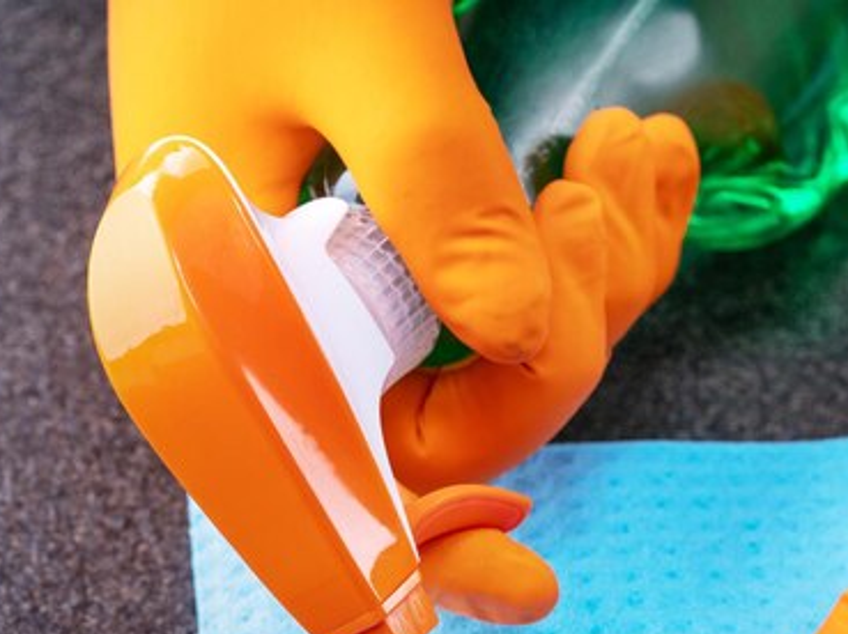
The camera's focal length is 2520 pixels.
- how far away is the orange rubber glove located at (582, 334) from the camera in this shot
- Approx. 0.426m.
